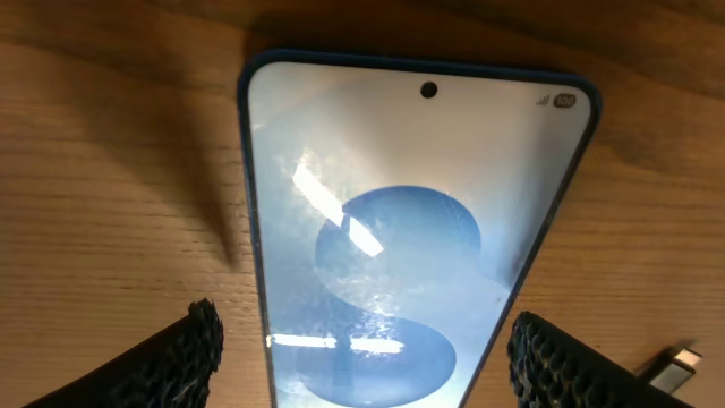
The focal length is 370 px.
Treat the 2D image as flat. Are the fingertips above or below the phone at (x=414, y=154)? Below.
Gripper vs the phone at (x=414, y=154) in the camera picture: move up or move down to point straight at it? Up.
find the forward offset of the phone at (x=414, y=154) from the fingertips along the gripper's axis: About 0.006 m.
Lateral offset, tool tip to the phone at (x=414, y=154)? Right: 0.012 m.
